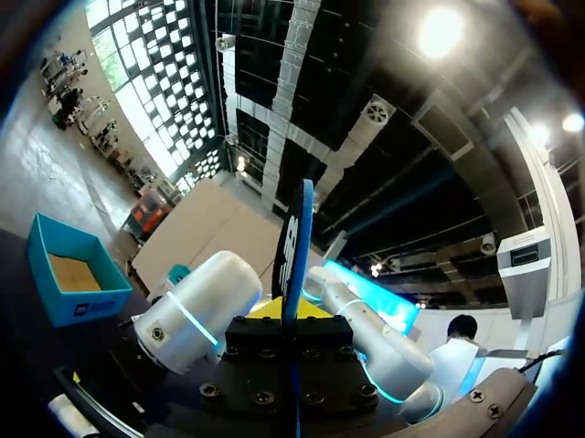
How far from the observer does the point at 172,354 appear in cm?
15.1

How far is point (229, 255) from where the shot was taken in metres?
0.25

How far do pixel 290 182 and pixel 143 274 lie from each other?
692.8cm

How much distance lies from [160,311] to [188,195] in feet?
8.65

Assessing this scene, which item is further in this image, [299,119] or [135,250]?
[299,119]

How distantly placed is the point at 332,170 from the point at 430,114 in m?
3.77

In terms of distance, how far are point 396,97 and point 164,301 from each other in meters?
5.29

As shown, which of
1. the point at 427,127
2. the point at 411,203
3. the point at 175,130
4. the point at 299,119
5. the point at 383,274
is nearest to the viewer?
the point at 427,127

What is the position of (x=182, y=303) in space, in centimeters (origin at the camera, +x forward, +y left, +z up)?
(18.6, 12.6, -9.3)

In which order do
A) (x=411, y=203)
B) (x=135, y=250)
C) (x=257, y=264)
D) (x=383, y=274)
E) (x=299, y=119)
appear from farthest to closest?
(x=383, y=274) > (x=299, y=119) > (x=411, y=203) > (x=135, y=250) > (x=257, y=264)

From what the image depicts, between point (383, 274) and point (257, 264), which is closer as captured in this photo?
point (257, 264)

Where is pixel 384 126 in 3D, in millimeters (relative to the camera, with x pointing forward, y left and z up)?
(4226, -2481, 2589)

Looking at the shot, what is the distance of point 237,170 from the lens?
9.40 meters

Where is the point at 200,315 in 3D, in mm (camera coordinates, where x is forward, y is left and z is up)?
(188, 104, -106)

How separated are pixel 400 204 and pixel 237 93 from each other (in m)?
7.00

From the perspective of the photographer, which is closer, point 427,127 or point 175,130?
point 427,127

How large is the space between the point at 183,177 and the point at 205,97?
3775 millimetres

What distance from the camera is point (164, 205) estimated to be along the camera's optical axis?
11.034ft

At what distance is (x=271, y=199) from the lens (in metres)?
9.37

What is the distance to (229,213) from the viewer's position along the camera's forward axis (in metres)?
2.33

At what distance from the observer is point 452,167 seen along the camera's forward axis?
11.620 ft

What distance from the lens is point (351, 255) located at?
8897 mm

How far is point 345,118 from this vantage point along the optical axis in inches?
185.51
